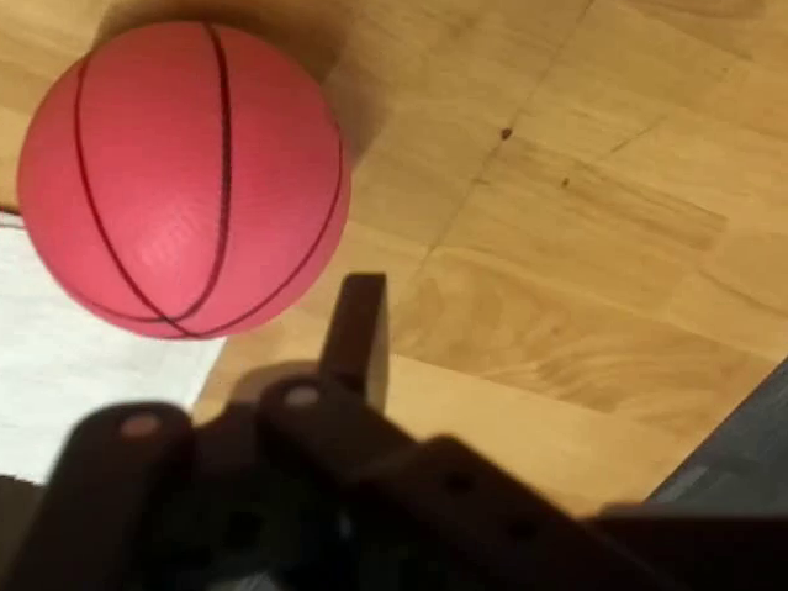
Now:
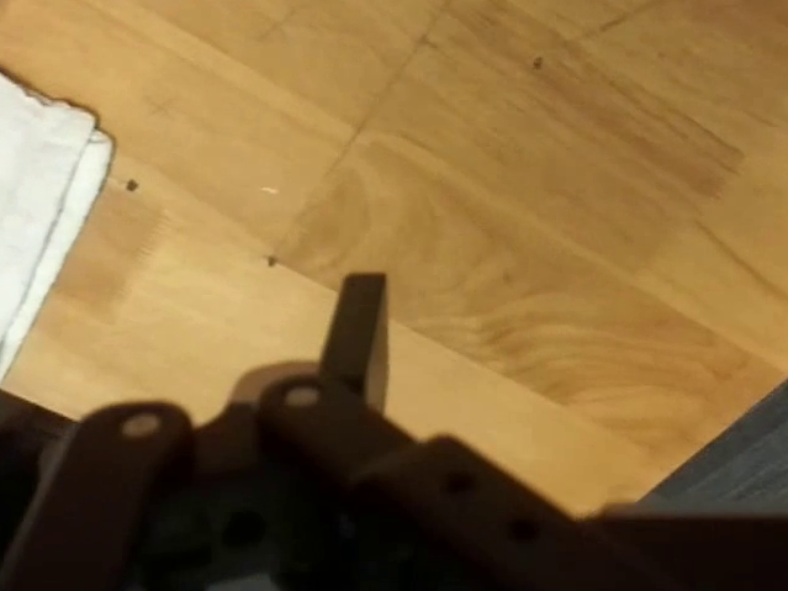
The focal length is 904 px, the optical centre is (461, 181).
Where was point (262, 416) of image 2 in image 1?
on the gripper
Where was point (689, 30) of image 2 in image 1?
[677, 142]
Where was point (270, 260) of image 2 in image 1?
hidden
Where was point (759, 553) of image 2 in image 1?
on the gripper
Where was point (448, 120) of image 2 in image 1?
[501, 229]
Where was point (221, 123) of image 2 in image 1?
hidden
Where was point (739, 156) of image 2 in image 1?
[724, 219]
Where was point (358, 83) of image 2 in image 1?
[430, 215]
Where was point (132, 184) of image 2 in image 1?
hidden
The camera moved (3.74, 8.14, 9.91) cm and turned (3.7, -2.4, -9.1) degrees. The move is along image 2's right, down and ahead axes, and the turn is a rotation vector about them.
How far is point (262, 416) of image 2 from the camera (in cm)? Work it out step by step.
Same point in image 1: it moves with the camera, so can't triangulate
Depth by eye ≈ 11.2 cm
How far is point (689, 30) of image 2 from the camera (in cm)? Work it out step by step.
Same point in image 1: (677, 142)
Lens distortion: small
Without the rotation = (677, 142) rotated by (-3.7, 2.4, 9.1) degrees = (716, 238)
Shift in y = 238 - 30 = 208 px
Pixels from centre = 238 - 181 = 57 px
Depth = (focal length * move down - pixels from centre * move ahead) / shift = (904 * 8.14 - 57 * 9.91) / 208 = (7358.56 - 564.87) / 208 = 6793.69 / 208 = 32.7 cm
